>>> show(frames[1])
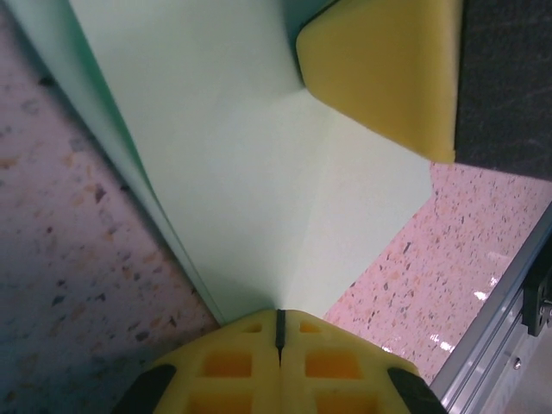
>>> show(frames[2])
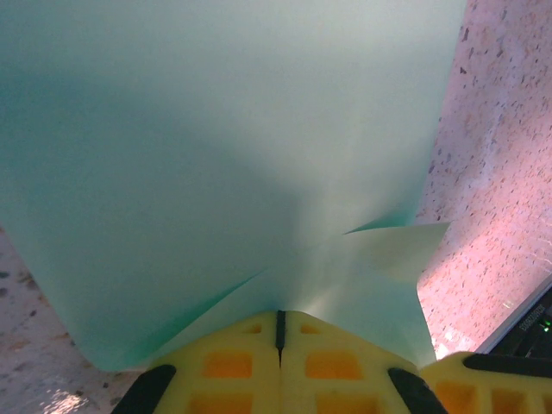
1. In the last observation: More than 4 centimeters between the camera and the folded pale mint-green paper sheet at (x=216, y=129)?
yep
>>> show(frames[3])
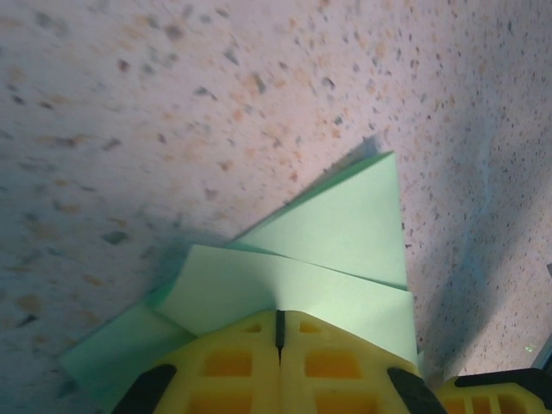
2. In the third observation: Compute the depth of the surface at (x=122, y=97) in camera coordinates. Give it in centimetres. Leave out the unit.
6
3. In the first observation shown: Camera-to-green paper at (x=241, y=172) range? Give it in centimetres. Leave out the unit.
8
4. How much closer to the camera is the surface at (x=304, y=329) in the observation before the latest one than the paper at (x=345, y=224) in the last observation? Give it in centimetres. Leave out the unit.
2
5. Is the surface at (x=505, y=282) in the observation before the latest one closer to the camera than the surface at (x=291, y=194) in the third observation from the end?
nope
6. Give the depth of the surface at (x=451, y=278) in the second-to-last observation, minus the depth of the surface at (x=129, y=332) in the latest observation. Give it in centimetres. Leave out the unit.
9
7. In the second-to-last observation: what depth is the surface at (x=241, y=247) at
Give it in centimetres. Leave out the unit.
8
